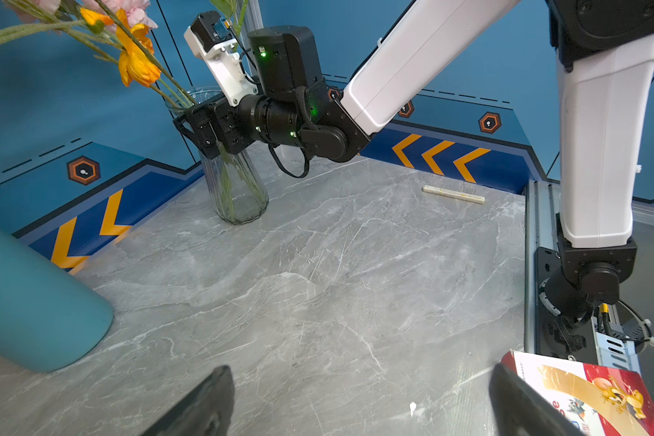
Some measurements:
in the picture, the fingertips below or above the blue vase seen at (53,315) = below
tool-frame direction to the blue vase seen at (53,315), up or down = down
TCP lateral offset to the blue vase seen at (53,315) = 36.5 cm left
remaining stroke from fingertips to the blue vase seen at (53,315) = 17.9 cm
